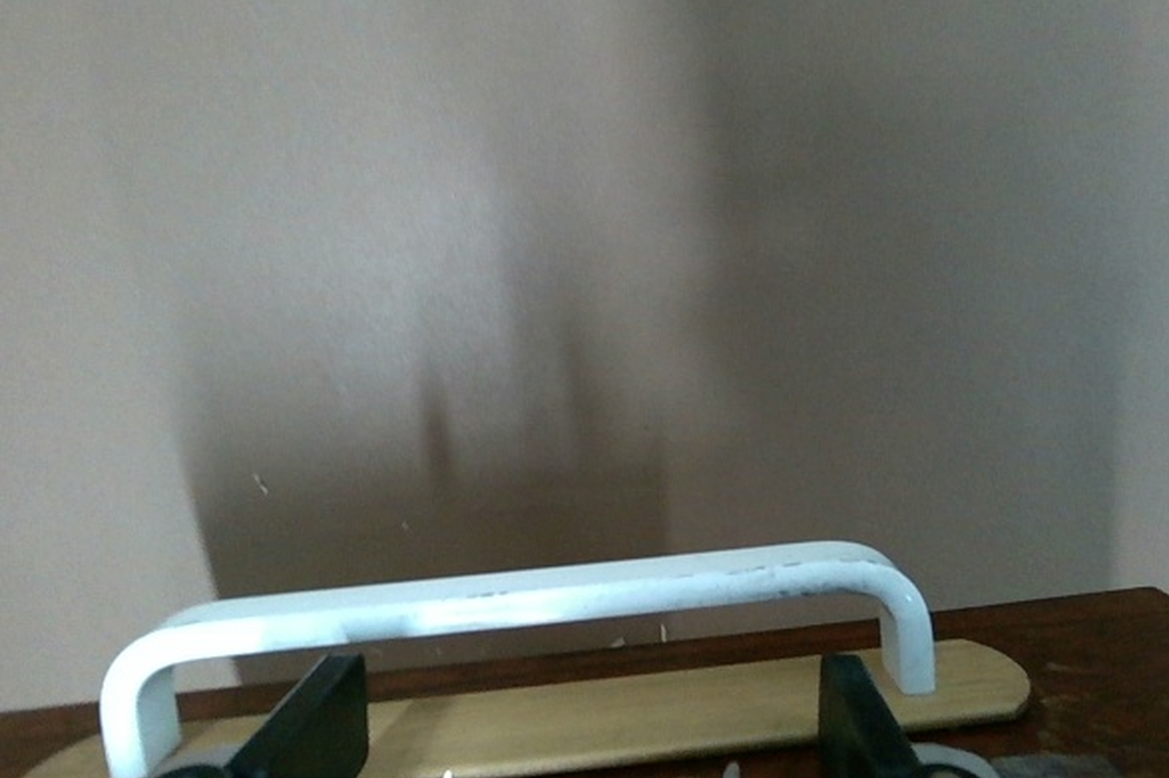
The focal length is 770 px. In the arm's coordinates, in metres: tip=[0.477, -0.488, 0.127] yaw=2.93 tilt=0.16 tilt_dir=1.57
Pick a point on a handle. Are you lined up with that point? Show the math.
Handle: pixel (518, 595)
Where the gripper would land: (595, 676)
Offset right in the image: about -0.013 m
Offset up in the image: about 0.024 m
Image right, in the arm's axes = (cos(yaw), sin(yaw)) = (cos(2.93), sin(2.93)) = (-0.978, 0.210)
Image up, in the arm's axes = (-sin(yaw), cos(yaw)) = (-0.210, -0.978)
Move = offset right * image right + offset up * image up = -0.013 * (-0.978, 0.210) + 0.024 * (-0.210, -0.978) = (0.008, -0.026) m
Goal = tip + move = (0.477, -0.488) + (0.008, -0.026) = (0.485, -0.514) m
Length of the move = sqrt(0.008^2 + (-0.026)^2) = 0.027 m
Lined up (within 0.02 m)? 0.027 >= 0.02, so no
